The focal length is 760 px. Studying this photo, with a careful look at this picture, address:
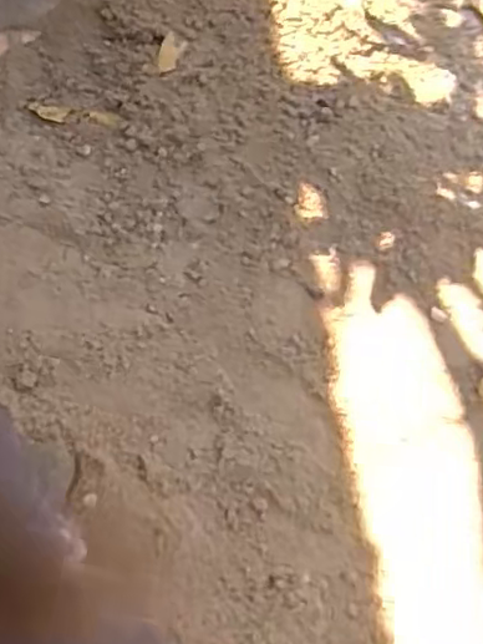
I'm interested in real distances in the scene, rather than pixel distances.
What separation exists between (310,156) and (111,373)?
2.084 feet

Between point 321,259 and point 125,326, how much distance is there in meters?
0.424

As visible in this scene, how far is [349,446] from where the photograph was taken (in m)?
1.468

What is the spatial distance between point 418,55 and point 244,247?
0.688m

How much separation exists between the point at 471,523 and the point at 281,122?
85.8 cm

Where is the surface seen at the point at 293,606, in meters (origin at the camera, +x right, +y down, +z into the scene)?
(0.079, 0.452, 1.321)

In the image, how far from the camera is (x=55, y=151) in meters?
1.559

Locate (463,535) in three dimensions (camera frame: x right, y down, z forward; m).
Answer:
(0.380, 0.360, 1.425)

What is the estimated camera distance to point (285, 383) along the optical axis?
146.6cm

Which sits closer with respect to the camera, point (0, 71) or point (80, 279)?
point (80, 279)

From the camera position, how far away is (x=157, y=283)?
1.483m

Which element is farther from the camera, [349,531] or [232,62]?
[232,62]

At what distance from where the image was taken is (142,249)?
1.512 m

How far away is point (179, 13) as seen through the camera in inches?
63.80

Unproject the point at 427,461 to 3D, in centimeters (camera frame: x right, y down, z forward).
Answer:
(33.3, 24.5, 146.2)

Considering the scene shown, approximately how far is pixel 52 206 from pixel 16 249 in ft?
0.408

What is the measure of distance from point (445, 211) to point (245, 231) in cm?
40.7

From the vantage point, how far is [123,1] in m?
1.601

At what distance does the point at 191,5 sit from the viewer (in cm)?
162.1

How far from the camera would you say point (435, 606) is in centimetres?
138.2
